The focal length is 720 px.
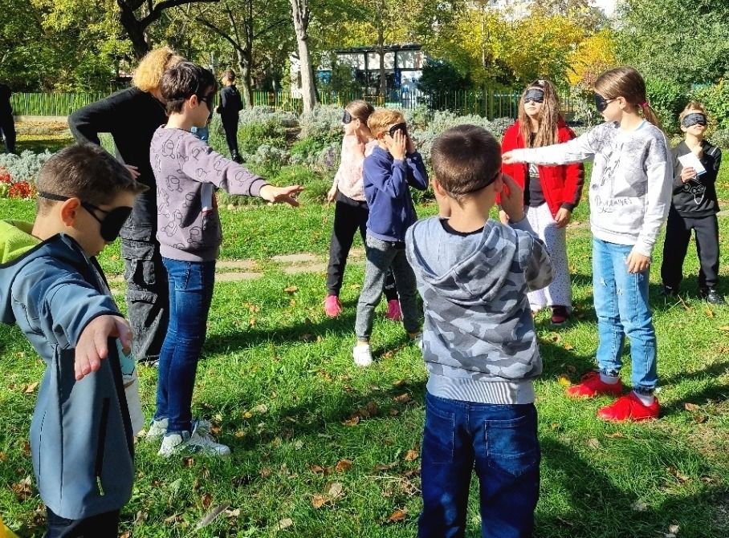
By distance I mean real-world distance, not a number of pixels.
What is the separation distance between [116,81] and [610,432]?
40.6 m

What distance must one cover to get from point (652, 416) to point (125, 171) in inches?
133

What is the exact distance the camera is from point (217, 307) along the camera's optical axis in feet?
22.0

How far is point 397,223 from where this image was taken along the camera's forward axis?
509cm

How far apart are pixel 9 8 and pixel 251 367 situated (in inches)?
1234

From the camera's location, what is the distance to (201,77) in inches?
147

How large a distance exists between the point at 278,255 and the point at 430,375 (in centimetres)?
639

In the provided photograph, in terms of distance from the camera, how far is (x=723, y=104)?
20922mm

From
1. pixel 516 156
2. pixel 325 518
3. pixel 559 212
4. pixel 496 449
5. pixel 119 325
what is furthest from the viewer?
pixel 559 212

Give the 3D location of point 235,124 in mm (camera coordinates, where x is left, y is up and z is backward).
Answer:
(2803, 3144, -15570)

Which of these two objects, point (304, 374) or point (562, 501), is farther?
point (304, 374)

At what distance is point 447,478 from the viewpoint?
258cm

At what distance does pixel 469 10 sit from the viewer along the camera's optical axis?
133ft

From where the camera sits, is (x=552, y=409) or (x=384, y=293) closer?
(x=552, y=409)

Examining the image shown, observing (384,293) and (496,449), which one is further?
(384,293)

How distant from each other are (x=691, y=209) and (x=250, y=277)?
4601 mm

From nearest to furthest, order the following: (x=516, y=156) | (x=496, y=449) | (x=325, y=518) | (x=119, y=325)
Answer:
(x=119, y=325) < (x=496, y=449) < (x=325, y=518) < (x=516, y=156)

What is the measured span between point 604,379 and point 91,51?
121 feet

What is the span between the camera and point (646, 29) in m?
27.5

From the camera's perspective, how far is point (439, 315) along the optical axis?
2.58 metres

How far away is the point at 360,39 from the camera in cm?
4706

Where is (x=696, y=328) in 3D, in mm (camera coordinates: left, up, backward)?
(-2765, -495, -5961)

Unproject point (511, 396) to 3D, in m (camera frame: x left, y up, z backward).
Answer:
(-0.51, -0.44, -2.49)
